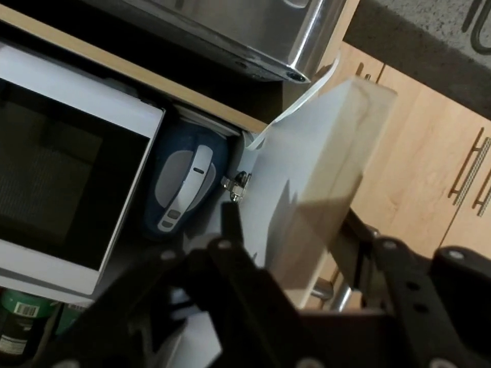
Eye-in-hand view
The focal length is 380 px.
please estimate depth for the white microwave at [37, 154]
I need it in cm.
49.0 cm
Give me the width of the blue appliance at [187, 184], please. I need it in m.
0.097 m
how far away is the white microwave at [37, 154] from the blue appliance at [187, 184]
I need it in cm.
22.8 cm
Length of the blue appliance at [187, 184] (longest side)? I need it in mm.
209 mm
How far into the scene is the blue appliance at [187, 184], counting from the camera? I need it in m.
0.612 m
